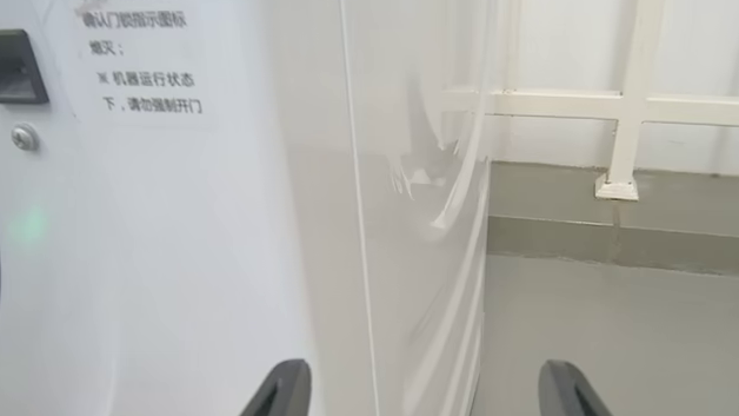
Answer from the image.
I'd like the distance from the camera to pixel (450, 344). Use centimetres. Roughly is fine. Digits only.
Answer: 45
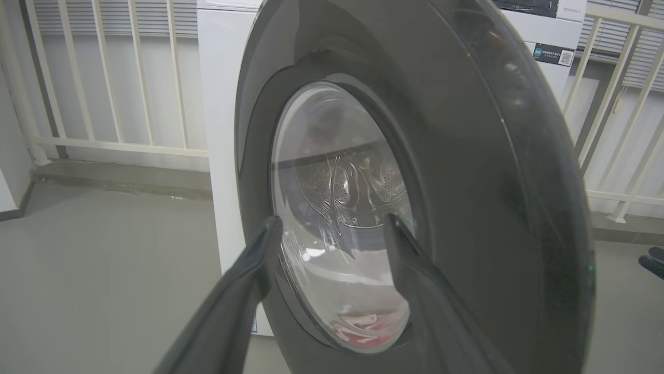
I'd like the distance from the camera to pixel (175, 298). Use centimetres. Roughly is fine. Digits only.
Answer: 69
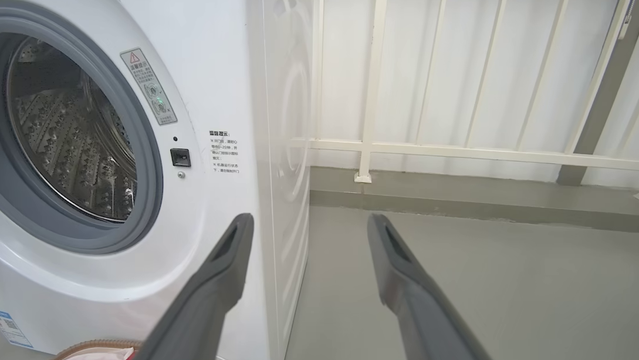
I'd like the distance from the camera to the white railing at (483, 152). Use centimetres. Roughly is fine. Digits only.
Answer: 122
